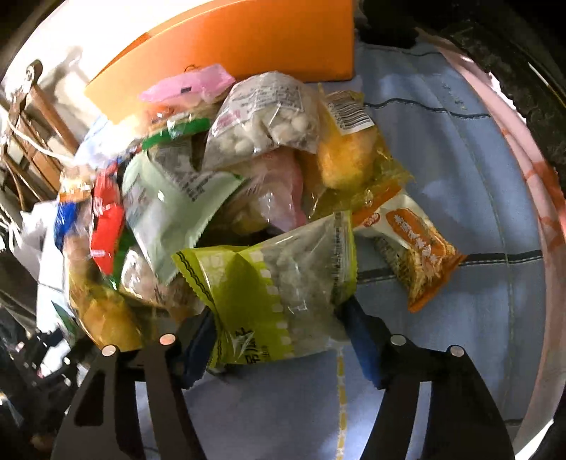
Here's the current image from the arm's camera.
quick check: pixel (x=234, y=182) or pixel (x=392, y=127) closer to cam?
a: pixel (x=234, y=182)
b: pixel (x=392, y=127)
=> a: pixel (x=234, y=182)
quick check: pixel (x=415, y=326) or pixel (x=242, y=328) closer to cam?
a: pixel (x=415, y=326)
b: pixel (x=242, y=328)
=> b: pixel (x=242, y=328)
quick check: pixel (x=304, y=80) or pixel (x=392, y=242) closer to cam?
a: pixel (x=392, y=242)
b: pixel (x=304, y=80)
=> a: pixel (x=392, y=242)
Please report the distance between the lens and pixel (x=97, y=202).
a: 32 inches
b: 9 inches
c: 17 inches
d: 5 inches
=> d: 5 inches
